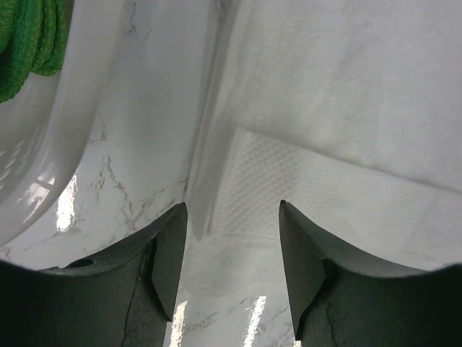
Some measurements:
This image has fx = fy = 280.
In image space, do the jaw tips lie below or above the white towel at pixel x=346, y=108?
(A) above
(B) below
B
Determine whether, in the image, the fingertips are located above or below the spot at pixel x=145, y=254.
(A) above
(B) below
A
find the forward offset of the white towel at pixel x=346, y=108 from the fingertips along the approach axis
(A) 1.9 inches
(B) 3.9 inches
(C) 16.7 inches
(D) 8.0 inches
B
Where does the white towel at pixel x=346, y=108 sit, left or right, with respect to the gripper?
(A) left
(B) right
B
